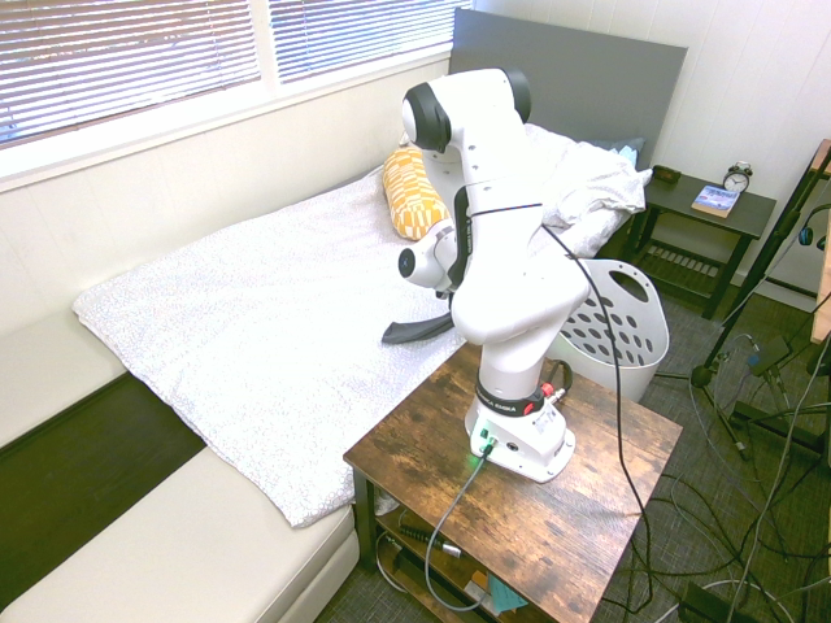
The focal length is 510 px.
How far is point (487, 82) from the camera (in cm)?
80.0
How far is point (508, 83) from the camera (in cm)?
80.5
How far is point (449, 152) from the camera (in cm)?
94.0
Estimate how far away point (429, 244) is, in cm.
116.5
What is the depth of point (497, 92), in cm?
80.1
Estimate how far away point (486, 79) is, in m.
0.80
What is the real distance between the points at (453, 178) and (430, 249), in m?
0.22
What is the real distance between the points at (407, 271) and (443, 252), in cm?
9.6
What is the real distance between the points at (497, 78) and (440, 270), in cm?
48.7
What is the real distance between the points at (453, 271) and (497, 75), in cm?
42.1
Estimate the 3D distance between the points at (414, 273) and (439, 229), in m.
0.12
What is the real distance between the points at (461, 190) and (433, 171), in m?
0.07
